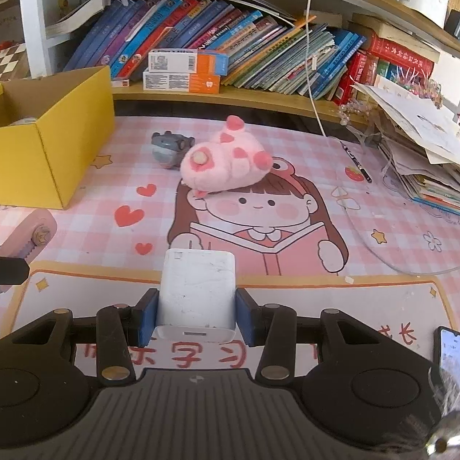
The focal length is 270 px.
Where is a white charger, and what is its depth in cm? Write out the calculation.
Location: (197, 289)
Edge pixels: (194, 341), (198, 249)
Span in pixels = sqrt((198 - 194)**2 + (341 - 249)**2) = 92 px
Actual span ~ 5.0 cm
Depth = focal length * actual span / span in pixels = 270 * 5.0 / 92 = 14.7 cm
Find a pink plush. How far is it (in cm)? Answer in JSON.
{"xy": [225, 162], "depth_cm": 28.9}
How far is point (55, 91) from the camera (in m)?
0.381
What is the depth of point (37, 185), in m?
0.273
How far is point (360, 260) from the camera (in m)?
0.272
